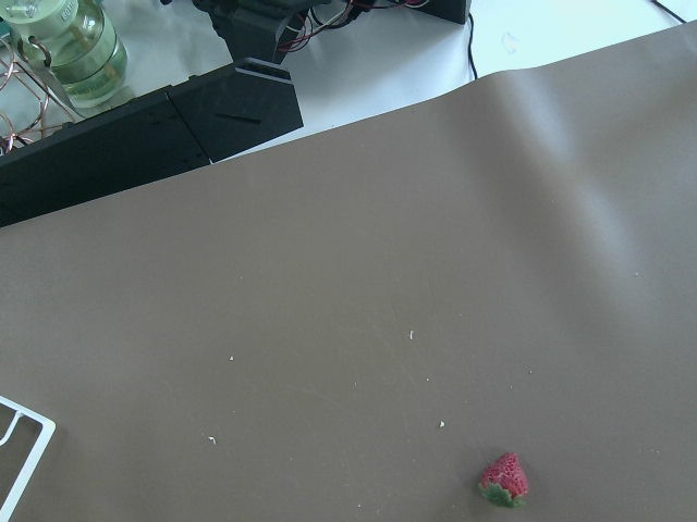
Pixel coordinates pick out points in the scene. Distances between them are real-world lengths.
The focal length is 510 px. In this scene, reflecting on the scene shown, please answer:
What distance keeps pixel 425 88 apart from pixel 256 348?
36.6 centimetres

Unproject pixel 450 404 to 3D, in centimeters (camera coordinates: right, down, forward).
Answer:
(7.8, 10.8, 39.0)

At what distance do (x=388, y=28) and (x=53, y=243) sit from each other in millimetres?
443

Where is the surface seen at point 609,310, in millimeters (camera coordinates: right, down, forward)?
(208, 37, 405)

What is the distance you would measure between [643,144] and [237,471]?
0.437m

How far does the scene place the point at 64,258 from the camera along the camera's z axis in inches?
17.36

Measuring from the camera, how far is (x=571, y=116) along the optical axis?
455 mm

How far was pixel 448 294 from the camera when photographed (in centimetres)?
41.5

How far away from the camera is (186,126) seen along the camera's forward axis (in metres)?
0.467

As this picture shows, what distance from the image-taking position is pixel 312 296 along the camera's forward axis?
42.0cm

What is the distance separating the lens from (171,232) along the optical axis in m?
0.443

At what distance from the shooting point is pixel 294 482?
0.380 meters

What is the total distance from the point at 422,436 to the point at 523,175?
23.6cm

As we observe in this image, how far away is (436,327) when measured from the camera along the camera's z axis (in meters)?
0.408

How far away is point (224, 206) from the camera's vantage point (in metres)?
0.448

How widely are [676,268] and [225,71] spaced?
0.409 m

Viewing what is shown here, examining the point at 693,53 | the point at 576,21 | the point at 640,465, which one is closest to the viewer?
the point at 640,465

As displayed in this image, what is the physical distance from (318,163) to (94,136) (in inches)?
7.54

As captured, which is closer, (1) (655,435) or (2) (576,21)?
(1) (655,435)

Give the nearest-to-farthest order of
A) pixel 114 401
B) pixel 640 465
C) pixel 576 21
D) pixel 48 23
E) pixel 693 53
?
pixel 640 465 < pixel 114 401 < pixel 693 53 < pixel 48 23 < pixel 576 21

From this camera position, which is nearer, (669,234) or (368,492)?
(368,492)

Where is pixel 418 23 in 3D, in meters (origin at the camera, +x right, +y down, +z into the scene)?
(0.085, -0.294, 0.617)

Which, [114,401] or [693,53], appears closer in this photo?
[114,401]
